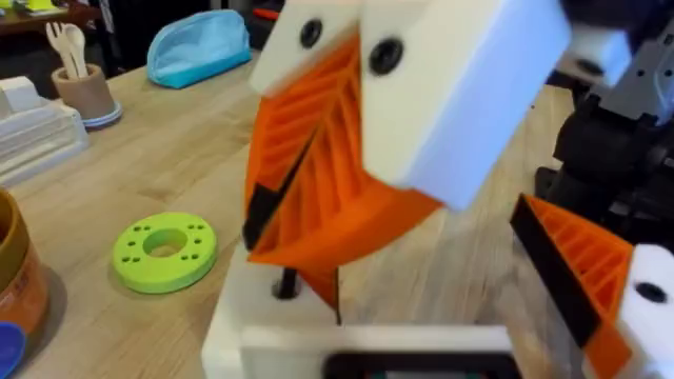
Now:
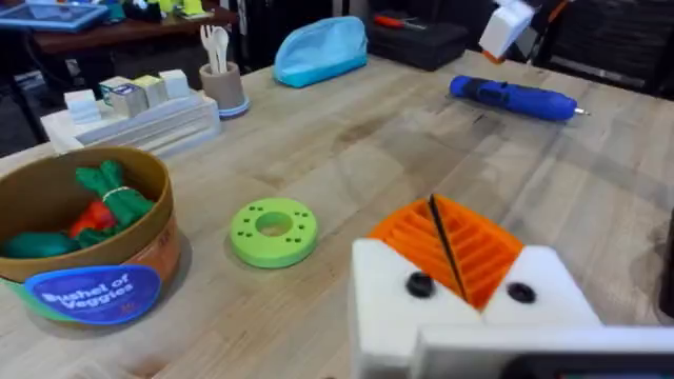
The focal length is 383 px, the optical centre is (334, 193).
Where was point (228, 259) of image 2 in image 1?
[113, 291]
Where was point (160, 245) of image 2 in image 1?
[17, 293]
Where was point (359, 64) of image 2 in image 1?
[243, 60]
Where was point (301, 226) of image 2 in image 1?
[197, 241]
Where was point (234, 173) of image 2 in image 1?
[111, 191]
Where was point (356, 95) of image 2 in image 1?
[243, 92]
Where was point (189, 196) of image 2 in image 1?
[55, 225]
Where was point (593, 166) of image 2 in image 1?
hidden
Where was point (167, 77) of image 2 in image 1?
[8, 87]
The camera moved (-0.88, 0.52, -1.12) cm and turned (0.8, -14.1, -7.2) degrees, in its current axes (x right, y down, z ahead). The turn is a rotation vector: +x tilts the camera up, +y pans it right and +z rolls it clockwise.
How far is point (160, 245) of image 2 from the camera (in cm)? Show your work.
Match in image 1: (17, 293)
Lens distortion: small
Corrected for the turn = (17, 293) rotated by (-0.8, 14.1, 7.2) degrees = (142, 254)
Parallax in x = 142 - 160 = -18 px
Pixels from centre = 142 - 334 = -192 px
Depth = (focal length * move right - pixels from centre * move ahead) / parallax = (383 * (-0.88) - (-192) * (-1.12)) / (-18) = (-337.04 - 215.04) / (-18) = -552.08 / (-18) = 30.7 cm
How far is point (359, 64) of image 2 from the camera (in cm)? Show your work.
Match in image 1: (243, 60)
Lens distortion: small
Corrected for the turn = (243, 60) rotated by (-0.8, 14.1, 7.2) degrees = (355, 65)
Parallax in x = 355 - 359 = -4 px, too small to triangulate
Depth by eye ≈ 79.6 cm
